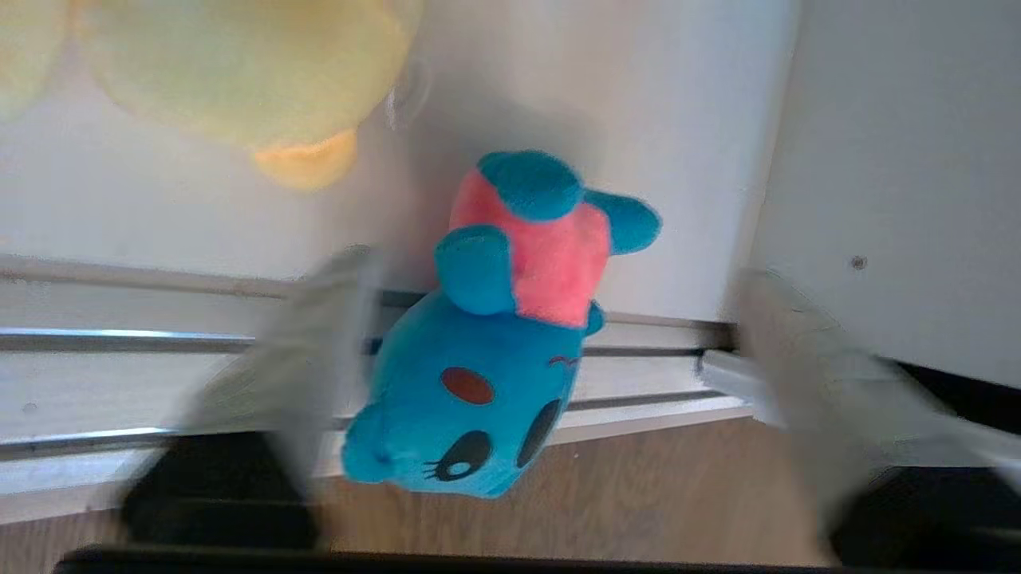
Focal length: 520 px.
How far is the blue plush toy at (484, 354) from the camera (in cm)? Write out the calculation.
True size ≈ 15.3 cm
Opposite edges: (415, 490), (576, 176)
Apparent size = sqrt((576 - 415)^2 + (490 - 176)^2) = 353 px
Distance = focal length * true size / apparent size = 520 * 15.3 / 353 = 22.5 cm
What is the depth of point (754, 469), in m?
0.804
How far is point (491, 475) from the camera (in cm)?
23.6
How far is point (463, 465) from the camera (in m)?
0.226
